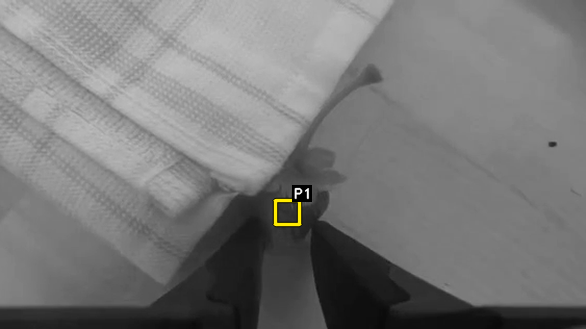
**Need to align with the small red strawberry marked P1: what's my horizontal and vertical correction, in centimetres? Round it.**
right 0 and up 1

